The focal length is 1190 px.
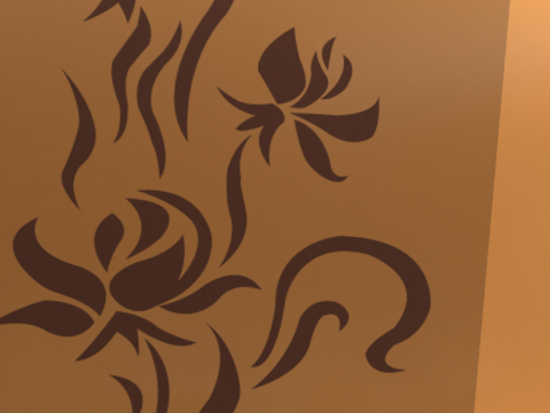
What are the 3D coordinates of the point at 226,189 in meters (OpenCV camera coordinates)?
(-0.19, -0.06, 4.89)

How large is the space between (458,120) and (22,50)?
6.73ft

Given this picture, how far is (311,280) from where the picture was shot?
16.8 feet

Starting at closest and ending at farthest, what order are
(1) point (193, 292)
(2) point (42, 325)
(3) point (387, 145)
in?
(2) point (42, 325)
(1) point (193, 292)
(3) point (387, 145)

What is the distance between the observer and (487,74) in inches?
221

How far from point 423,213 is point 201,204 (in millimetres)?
1135

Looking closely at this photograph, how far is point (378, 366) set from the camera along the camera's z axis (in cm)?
530

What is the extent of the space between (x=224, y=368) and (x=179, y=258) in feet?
1.63

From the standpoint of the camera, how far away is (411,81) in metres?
5.37

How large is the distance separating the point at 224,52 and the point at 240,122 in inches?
11.1

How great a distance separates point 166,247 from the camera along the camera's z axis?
15.6 ft

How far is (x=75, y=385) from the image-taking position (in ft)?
15.0

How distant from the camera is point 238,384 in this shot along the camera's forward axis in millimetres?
4935

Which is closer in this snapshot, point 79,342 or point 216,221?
point 79,342

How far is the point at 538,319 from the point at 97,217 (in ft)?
7.79

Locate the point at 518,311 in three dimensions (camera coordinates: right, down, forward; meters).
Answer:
(1.19, 0.51, 5.74)

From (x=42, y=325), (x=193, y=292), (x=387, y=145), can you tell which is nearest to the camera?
(x=42, y=325)

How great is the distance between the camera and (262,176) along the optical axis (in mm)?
4982

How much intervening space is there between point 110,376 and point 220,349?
483 millimetres

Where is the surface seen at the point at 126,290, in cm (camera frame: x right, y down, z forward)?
(-57, 33, 467)

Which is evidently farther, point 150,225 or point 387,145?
point 387,145

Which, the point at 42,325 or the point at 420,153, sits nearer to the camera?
the point at 42,325

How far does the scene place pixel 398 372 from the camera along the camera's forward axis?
5.36 m
